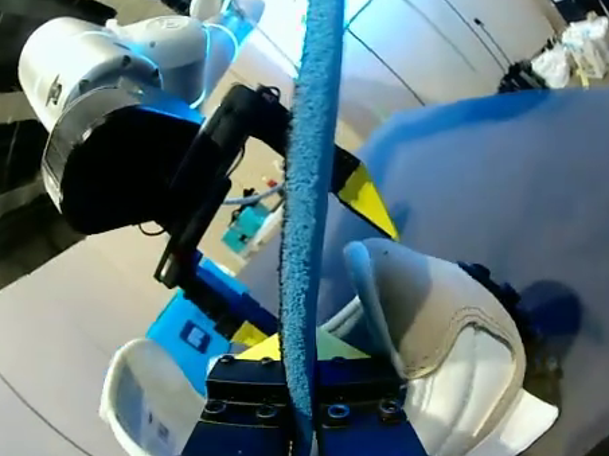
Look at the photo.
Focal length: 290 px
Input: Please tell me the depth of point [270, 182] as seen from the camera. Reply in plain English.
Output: The camera is 2.07 meters from point [270, 182].
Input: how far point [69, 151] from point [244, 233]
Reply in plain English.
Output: They're about 1.85 meters apart.
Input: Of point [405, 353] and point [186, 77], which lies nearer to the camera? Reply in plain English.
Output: Looks like point [405, 353].
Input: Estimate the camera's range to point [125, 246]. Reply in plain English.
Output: It's 2.28 meters away.
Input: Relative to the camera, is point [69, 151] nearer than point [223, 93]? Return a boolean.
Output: True
